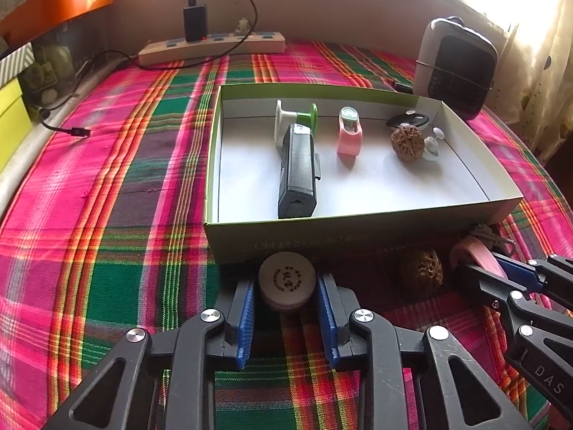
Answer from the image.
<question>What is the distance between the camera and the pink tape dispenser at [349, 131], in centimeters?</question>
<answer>18.8 cm</answer>
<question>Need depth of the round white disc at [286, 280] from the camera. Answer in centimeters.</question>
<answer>10.7 cm</answer>
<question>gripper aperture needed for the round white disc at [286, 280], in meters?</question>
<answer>0.026 m</answer>
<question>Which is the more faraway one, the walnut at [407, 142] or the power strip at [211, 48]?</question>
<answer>the power strip</answer>
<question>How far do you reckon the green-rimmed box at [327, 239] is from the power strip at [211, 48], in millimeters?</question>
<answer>378 mm</answer>
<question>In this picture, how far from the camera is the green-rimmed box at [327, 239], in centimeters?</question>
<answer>12.0 cm</answer>
